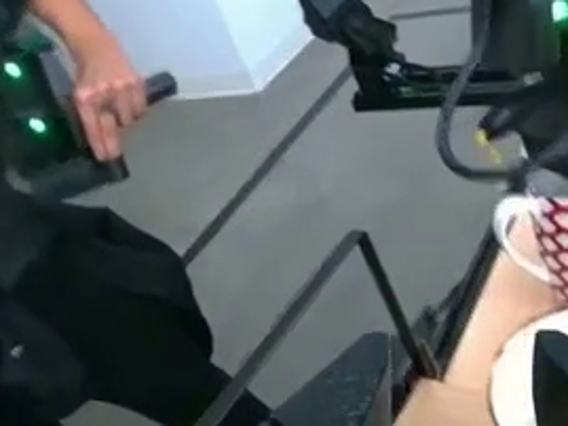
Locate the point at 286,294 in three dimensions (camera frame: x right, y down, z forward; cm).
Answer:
(1.5, 24.7, 208.7)

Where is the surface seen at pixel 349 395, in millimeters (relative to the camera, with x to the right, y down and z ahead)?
(8, 21, 78)

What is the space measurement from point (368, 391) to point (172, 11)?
11.326 feet

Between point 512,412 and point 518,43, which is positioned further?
point 518,43

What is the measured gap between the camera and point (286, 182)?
2648 millimetres

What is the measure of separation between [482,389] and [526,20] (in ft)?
0.897

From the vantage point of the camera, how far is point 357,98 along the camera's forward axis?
3.031 ft

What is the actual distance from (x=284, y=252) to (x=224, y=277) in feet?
0.688

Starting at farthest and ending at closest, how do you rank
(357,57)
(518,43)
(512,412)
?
1. (357,57)
2. (518,43)
3. (512,412)

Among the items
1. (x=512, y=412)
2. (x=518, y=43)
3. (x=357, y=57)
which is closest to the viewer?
(x=512, y=412)

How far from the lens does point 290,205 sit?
2.492m

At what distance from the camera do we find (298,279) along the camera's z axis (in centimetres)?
212.2

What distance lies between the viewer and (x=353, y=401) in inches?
3.03

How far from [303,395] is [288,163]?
2.696 meters

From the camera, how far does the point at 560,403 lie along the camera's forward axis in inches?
3.28

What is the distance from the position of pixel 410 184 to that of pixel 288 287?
55.8 centimetres

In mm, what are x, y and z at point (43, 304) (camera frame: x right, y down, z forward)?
(-266, 105, 824)

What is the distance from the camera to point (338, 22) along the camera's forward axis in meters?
0.836

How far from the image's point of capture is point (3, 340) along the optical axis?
807 mm

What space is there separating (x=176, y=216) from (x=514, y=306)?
230.6 cm

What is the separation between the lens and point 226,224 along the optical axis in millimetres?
2569

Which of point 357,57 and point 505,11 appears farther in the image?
point 357,57
